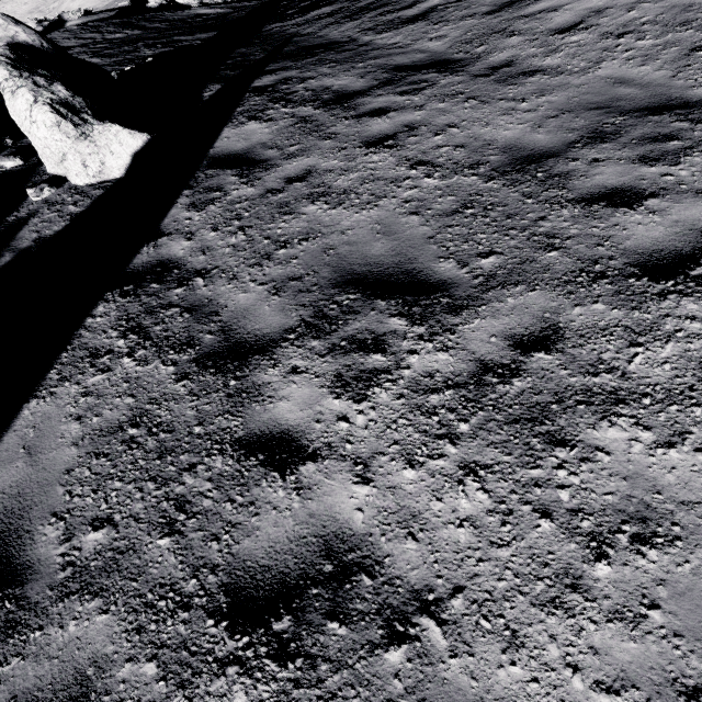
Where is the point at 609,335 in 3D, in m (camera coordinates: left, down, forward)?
(-2.04, -0.13, 2.77)

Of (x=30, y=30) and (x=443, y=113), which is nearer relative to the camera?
(x=443, y=113)

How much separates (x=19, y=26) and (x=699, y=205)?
34.6ft

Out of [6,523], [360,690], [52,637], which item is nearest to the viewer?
[360,690]

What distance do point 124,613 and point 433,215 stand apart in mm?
4570

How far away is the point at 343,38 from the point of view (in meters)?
9.16

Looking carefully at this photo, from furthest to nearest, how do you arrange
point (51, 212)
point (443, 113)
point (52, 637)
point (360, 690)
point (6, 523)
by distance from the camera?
1. point (51, 212)
2. point (443, 113)
3. point (6, 523)
4. point (52, 637)
5. point (360, 690)

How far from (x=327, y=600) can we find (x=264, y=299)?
9.37ft

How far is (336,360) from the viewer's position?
3.26 metres

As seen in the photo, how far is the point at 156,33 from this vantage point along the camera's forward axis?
15.0 m

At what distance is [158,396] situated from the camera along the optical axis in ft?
11.3

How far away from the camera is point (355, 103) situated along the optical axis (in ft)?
21.0

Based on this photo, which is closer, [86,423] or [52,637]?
[52,637]

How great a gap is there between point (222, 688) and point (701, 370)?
380cm

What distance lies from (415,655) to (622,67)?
7.50m

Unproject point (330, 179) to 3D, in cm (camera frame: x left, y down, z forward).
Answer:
(29, -246, 504)

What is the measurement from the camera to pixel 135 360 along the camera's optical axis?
3.74 metres

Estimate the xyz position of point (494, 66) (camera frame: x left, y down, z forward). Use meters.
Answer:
(-2.49, -4.95, 6.11)

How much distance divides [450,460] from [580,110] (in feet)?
16.9

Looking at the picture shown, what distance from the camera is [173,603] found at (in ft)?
7.93

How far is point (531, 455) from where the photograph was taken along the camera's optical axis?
2.48 meters

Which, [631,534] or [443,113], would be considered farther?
[443,113]

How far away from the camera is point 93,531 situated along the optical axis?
278cm
